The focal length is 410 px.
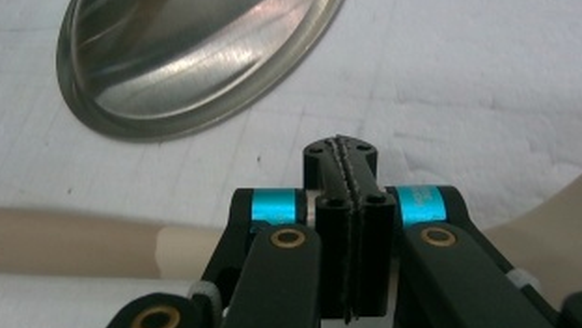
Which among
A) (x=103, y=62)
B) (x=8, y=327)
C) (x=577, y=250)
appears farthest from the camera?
(x=103, y=62)

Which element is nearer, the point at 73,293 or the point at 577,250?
the point at 577,250

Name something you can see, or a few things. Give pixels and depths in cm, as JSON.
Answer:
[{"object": "handle", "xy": [38, 241], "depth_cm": 14.0}]

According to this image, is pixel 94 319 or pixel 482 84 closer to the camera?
pixel 482 84

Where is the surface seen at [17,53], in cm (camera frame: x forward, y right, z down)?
(21.0, -14.2, -5.8)

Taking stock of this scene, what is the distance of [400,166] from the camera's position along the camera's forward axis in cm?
11.1

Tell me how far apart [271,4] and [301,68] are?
0.03m

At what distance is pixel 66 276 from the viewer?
143 millimetres

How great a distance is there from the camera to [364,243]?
75 millimetres

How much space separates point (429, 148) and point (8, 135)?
18.5cm

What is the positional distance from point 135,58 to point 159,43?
13 mm

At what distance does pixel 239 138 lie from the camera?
0.14 meters

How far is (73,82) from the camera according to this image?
17.6 centimetres

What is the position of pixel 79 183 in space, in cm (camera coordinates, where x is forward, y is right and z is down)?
(15.7, -8.2, 0.8)

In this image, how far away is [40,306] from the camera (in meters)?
0.14

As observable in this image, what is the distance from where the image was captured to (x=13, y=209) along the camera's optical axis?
151 mm

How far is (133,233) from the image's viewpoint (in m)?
0.12

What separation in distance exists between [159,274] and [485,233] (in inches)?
3.28
